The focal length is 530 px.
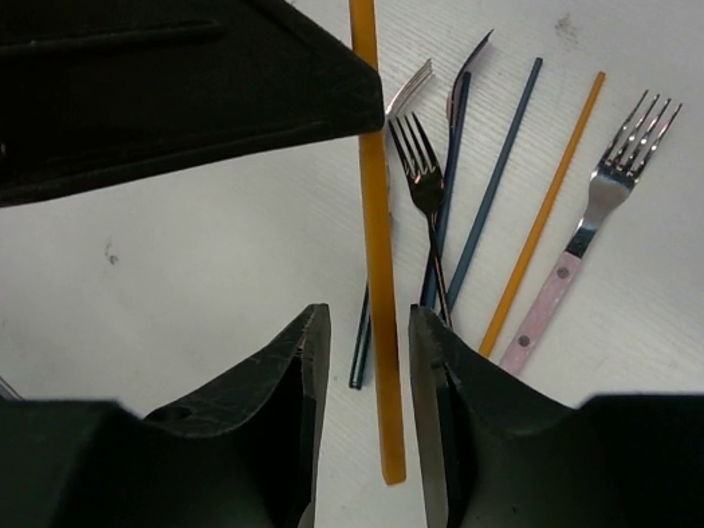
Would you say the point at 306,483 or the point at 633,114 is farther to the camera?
the point at 633,114

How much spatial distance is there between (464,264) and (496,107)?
0.100 m

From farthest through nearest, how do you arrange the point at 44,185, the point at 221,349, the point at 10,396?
1. the point at 10,396
2. the point at 221,349
3. the point at 44,185

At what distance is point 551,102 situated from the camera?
0.314 m

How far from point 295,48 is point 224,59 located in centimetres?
1.3

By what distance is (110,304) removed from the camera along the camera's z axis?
1.318ft

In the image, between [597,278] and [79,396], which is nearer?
[597,278]

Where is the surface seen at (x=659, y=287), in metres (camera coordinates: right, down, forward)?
(0.175, 0.013, 0.294)

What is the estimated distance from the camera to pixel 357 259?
1.136 feet

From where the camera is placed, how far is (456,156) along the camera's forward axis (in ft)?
1.077

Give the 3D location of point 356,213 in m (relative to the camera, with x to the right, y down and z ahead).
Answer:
(0.003, -0.033, 0.348)

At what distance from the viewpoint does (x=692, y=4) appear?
29.3cm

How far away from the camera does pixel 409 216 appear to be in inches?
13.26

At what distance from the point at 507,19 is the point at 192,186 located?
24.3cm

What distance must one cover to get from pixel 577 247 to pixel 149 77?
0.896 feet

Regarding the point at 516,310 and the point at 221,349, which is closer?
the point at 516,310

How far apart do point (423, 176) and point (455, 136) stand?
0.108 feet

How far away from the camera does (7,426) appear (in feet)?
0.112

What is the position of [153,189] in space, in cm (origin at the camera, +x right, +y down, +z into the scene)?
(-14.7, -5.5, 39.4)

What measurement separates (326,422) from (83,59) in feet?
0.975

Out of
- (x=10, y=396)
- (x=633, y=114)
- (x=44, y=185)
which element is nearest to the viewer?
(x=44, y=185)

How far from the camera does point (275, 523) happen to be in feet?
0.238

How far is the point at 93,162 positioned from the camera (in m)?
0.093
